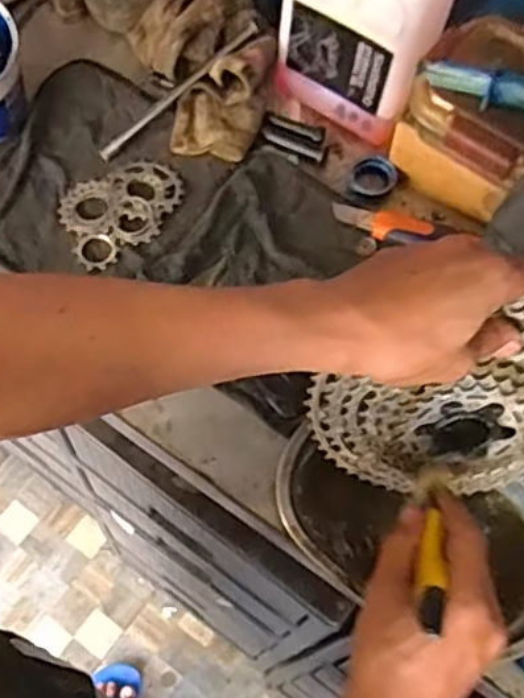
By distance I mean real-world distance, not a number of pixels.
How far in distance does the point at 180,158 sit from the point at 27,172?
140 mm

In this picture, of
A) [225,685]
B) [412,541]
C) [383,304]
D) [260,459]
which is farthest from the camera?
[225,685]

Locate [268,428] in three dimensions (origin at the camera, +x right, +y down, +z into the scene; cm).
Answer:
(0.4, 6.5, 61.5)

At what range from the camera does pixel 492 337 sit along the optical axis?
45.8 centimetres

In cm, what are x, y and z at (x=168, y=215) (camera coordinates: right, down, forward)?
(-8.4, -11.5, 68.6)

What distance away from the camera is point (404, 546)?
0.474 metres

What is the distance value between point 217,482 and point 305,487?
0.068 metres

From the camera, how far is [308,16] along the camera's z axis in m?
0.661

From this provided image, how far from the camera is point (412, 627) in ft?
1.418

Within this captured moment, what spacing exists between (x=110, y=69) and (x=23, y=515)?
905 millimetres

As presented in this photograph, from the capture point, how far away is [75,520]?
1.399m

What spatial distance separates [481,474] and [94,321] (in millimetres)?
327

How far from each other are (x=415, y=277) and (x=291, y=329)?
73mm

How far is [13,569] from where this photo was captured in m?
1.346

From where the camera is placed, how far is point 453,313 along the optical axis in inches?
15.77

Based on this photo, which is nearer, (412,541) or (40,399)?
(40,399)

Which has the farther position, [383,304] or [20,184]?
[20,184]

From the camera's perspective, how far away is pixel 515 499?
59.2cm

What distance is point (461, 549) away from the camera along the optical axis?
46.6 centimetres

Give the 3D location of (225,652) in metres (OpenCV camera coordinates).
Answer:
(-0.065, 0.537, 1.299)

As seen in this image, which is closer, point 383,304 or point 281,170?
point 383,304

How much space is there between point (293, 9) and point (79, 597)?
104.5cm

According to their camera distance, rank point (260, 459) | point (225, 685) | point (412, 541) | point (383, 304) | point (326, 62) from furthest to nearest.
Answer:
point (225, 685) → point (326, 62) → point (260, 459) → point (412, 541) → point (383, 304)
